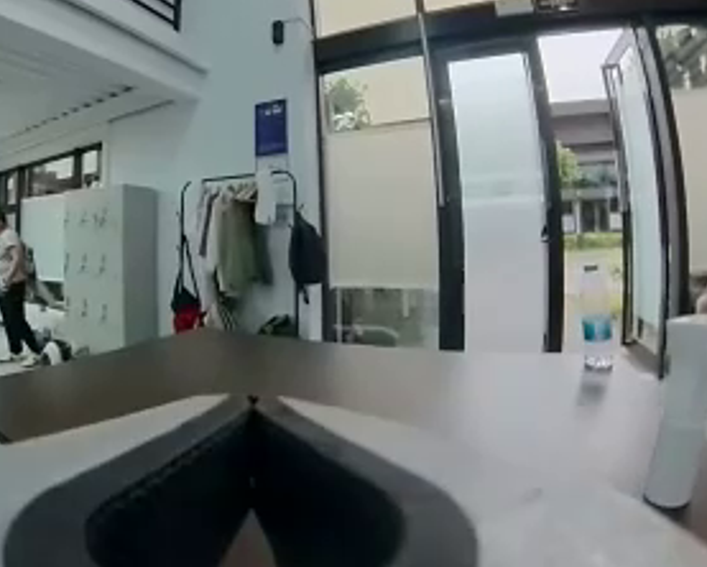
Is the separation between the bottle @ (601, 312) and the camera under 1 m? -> yes
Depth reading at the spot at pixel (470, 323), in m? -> 2.86 m
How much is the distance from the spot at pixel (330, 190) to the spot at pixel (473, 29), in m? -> 1.63 m
